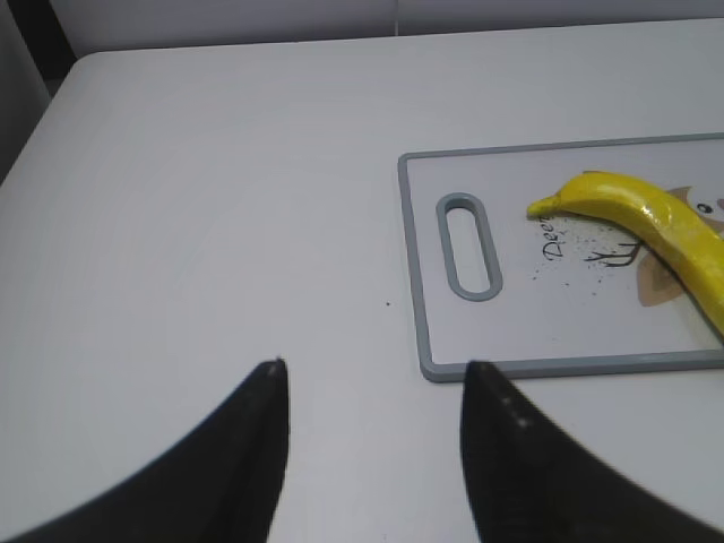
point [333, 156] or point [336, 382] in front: Point [336, 382].
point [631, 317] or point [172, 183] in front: Point [631, 317].
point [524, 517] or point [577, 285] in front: Point [524, 517].
